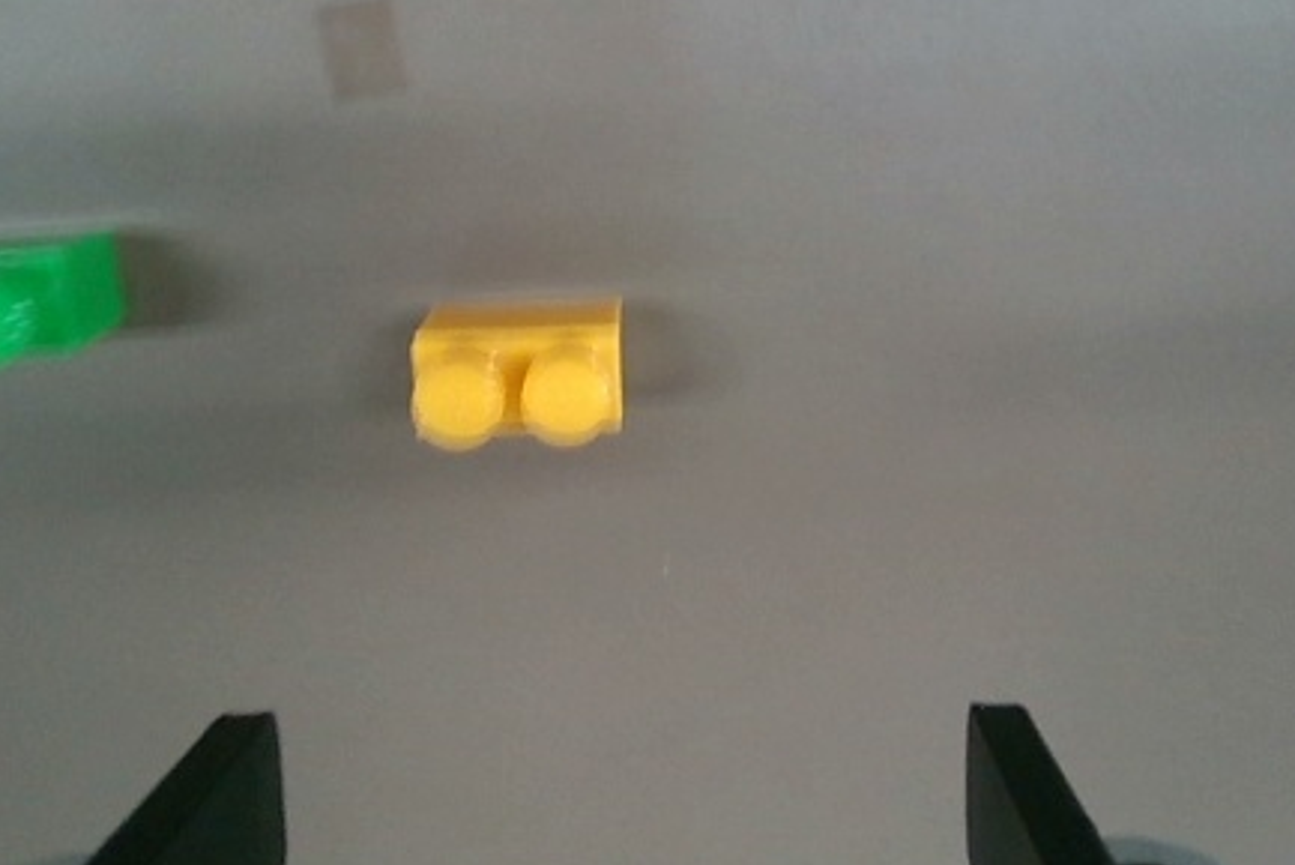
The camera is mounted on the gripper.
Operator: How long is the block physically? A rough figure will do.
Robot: 63 millimetres
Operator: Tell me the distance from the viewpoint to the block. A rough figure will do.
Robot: 355 millimetres
